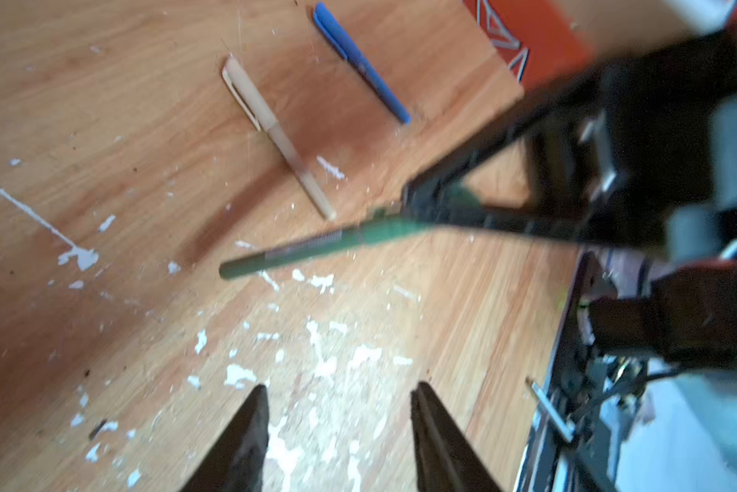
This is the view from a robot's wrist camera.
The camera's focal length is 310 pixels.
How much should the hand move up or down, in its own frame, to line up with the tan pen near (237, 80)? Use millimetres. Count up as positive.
71
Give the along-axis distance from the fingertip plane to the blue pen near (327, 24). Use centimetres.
28.5
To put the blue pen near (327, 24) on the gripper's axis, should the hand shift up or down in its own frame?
up
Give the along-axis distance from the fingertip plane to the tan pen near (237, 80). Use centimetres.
19.6
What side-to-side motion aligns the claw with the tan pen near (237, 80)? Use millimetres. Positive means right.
-74
